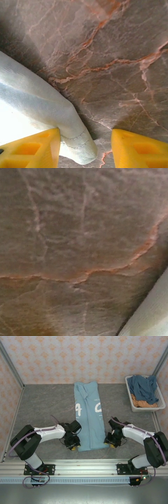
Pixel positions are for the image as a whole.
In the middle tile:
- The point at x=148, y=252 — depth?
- 6.4 cm
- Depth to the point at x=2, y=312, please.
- 6.8 cm
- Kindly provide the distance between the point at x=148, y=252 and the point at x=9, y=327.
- 4.7 cm
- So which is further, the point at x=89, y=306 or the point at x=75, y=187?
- The point at x=89, y=306
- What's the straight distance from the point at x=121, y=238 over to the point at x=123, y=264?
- 0.9 cm
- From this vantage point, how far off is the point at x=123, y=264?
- 6.5 cm
